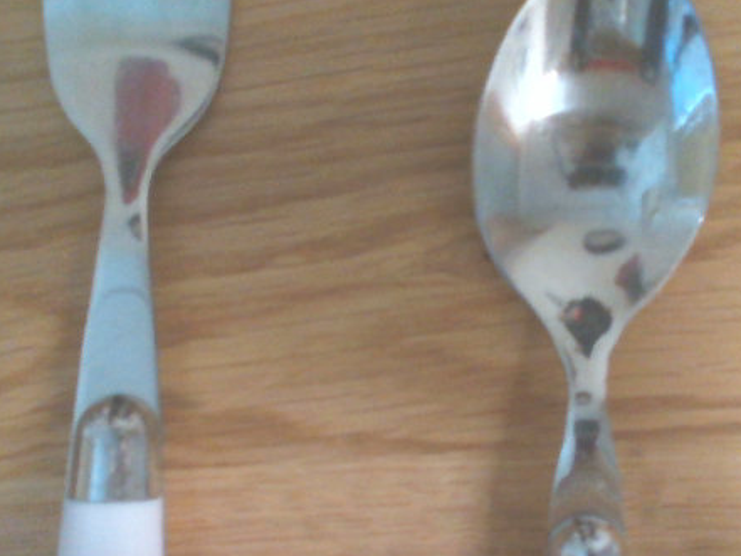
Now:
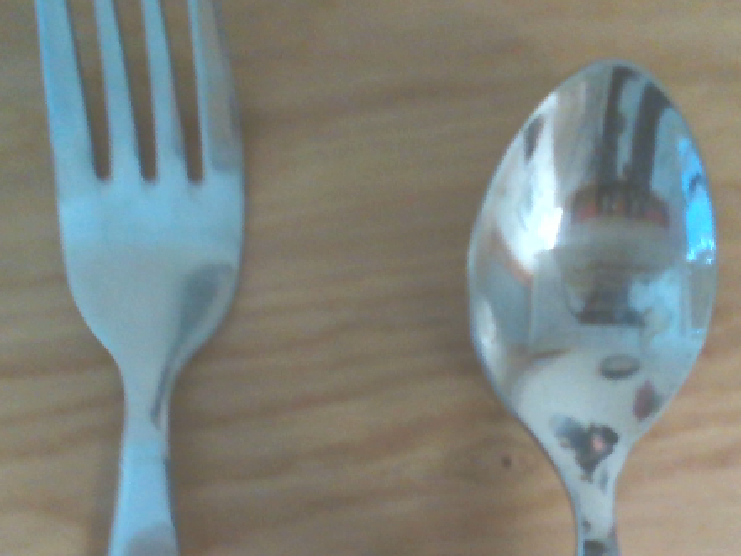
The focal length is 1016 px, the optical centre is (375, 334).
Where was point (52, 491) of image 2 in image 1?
[32, 288]
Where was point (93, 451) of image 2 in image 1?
[72, 247]
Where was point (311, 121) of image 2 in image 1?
out of view
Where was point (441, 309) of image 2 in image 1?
[422, 106]
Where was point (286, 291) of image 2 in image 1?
[266, 86]
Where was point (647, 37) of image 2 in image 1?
out of view
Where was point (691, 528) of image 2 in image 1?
[668, 324]
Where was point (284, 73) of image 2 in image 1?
out of view
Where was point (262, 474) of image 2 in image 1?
[243, 272]
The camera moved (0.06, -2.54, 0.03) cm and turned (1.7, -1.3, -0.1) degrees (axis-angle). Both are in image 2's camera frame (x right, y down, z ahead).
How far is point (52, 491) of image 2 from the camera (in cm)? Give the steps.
Same point in image 1: (32, 288)
Lens distortion: small
Without the rotation = (32, 288) rotated by (-1.7, 1.3, 0.1) degrees = (58, 318)
Shift in y = 318 − 491 = -173 px
Pixels from centre = 318 − 334 = -16 px
Depth = (focal length × move down − pixels from centre × move ahead) / shift = (1016 × (-2.54) − (-16) × 0.03) / (-173) = (-2580.64 − (-0.48)) / (-173) = -2580.16 / (-173) = 14.9 cm
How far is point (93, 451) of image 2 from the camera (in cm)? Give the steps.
Same point in image 1: (72, 247)
Lens distortion: small
Without the rotation = (72, 247) rotated by (-1.7, 1.3, 0.1) degrees = (98, 277)
Shift in y = 277 − 451 = -174 px
Pixels from centre = 277 − 334 = -57 px
Depth = (focal length × move down − pixels from centre × move ahead) / shift = (1016 × (-2.54) − (-57) × 0.03) / (-174) = (-2580.64 − (-1.71)) / (-174) = -2578.93 / (-174) = 14.8 cm
